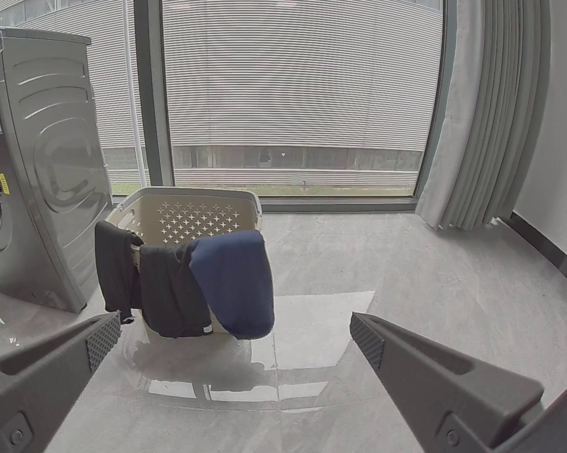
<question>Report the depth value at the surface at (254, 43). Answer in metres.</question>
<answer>0.926</answer>
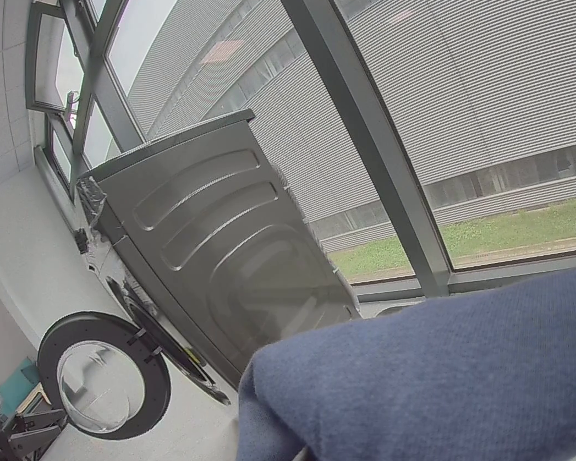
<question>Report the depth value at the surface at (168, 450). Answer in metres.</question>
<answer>1.070</answer>
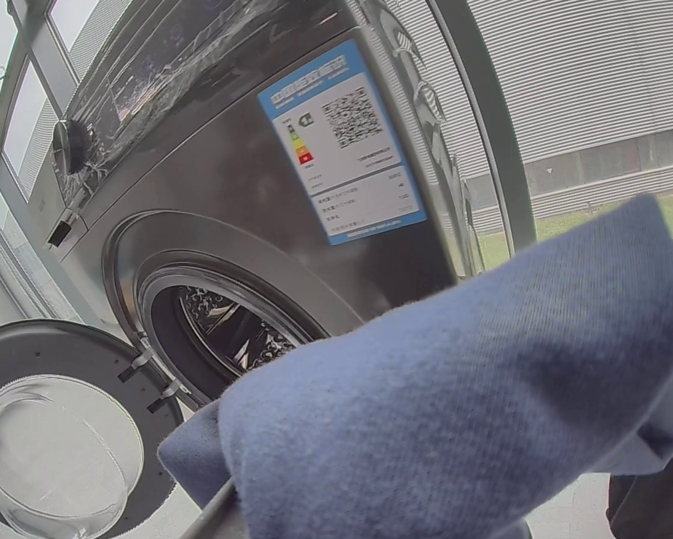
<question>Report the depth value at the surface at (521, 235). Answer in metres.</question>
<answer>0.781</answer>
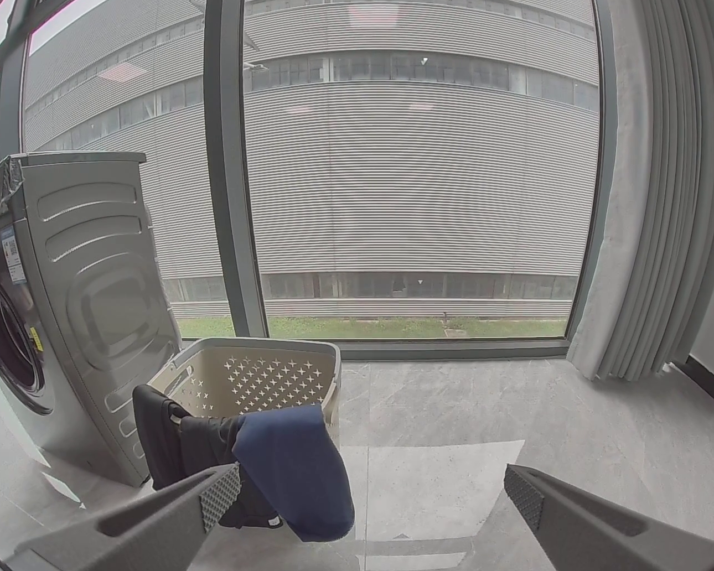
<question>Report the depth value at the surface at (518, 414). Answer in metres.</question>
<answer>0.828</answer>
